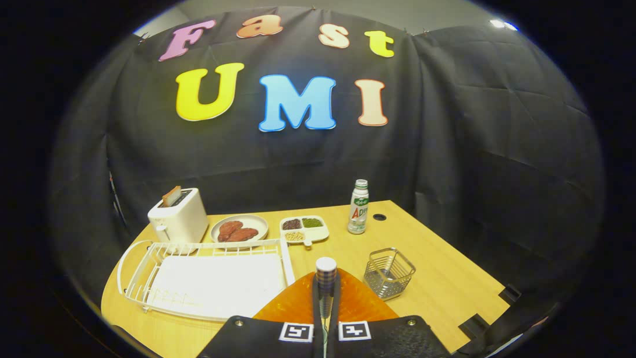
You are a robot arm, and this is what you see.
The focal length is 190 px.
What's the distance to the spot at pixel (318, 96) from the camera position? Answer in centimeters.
80.6 centimeters.
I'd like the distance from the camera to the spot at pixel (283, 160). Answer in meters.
0.827 meters.
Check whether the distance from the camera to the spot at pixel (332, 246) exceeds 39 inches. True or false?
False.
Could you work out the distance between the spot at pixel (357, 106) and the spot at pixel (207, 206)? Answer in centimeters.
88.6 centimeters.
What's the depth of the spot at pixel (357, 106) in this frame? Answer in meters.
0.876 meters.
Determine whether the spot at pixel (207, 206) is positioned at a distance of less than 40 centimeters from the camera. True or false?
False.
